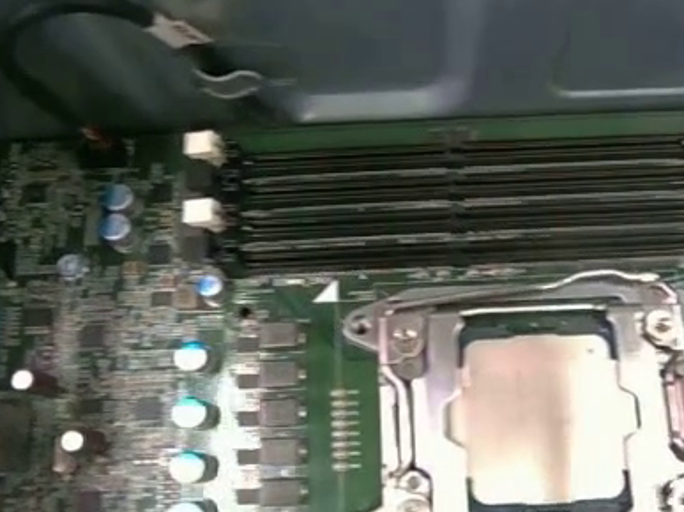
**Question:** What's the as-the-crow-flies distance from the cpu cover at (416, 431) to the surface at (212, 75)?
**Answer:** 11.0 cm or so.

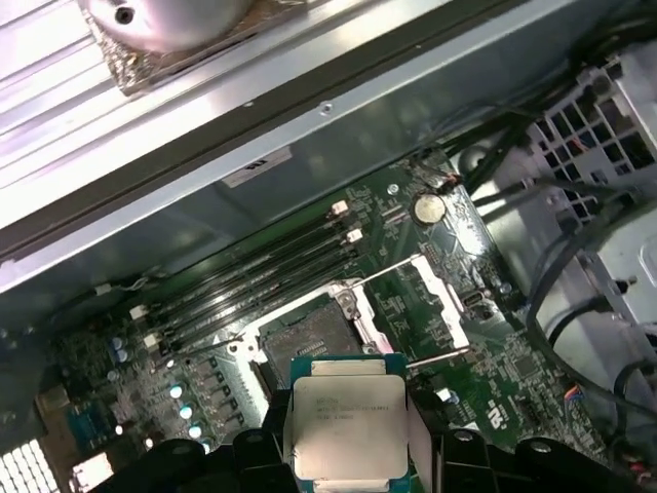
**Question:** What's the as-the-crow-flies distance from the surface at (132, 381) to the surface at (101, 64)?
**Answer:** 24.3 cm or so.

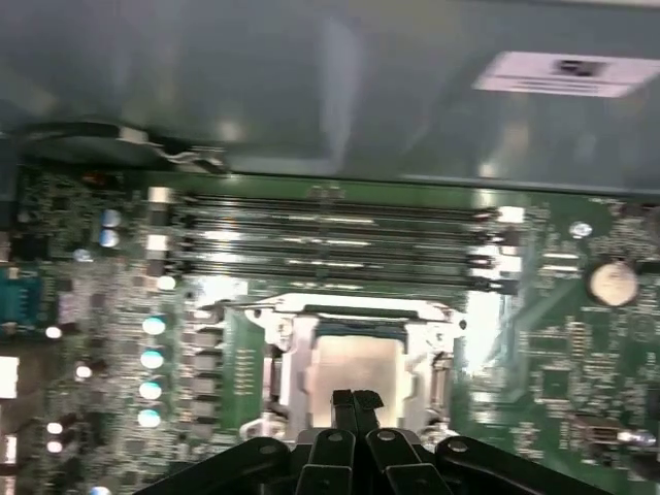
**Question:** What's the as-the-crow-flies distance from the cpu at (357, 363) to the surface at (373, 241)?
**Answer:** 5.5 cm or so.

